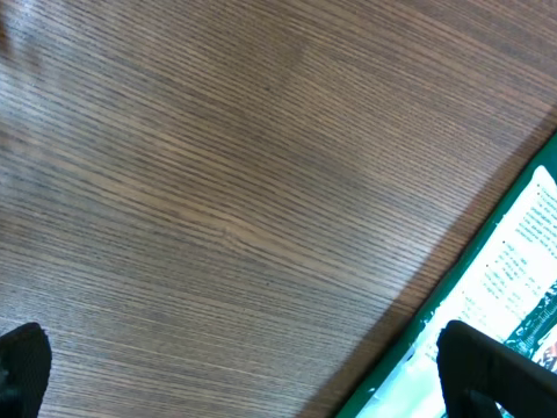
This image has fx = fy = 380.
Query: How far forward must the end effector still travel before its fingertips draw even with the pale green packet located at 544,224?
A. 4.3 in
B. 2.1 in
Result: A.
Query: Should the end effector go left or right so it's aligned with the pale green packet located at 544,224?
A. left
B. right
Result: B.
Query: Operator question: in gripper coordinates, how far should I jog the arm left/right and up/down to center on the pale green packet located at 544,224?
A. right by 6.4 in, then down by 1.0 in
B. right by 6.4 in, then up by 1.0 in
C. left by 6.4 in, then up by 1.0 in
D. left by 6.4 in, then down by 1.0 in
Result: A.
